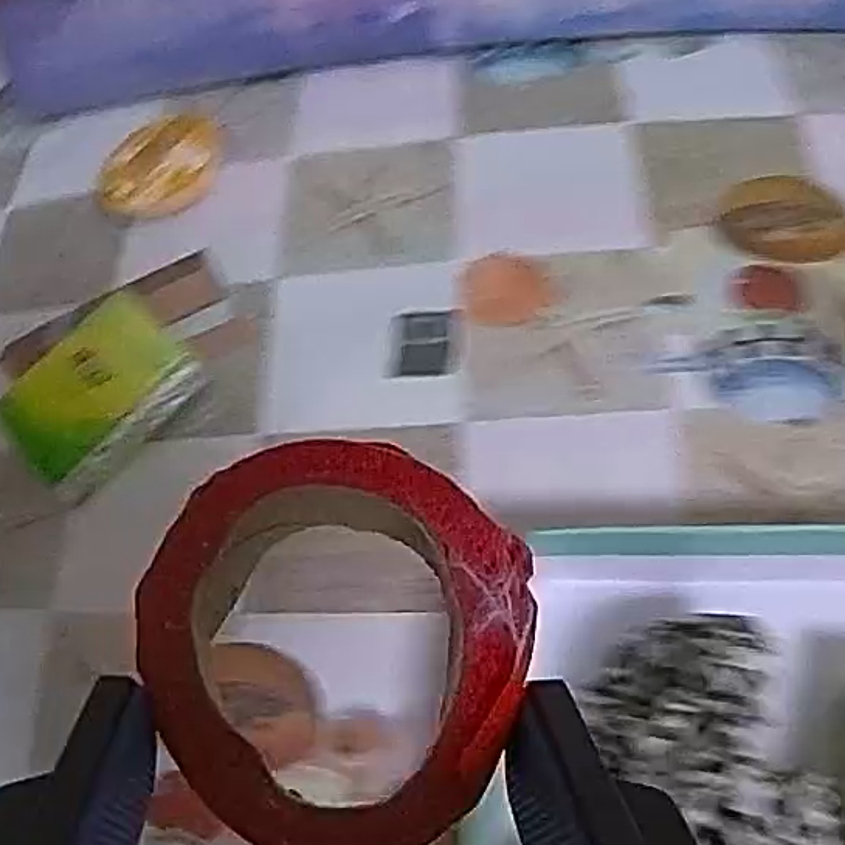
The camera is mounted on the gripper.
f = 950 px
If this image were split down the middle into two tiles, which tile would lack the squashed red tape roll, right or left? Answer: Right.
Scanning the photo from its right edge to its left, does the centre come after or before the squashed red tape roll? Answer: Before.
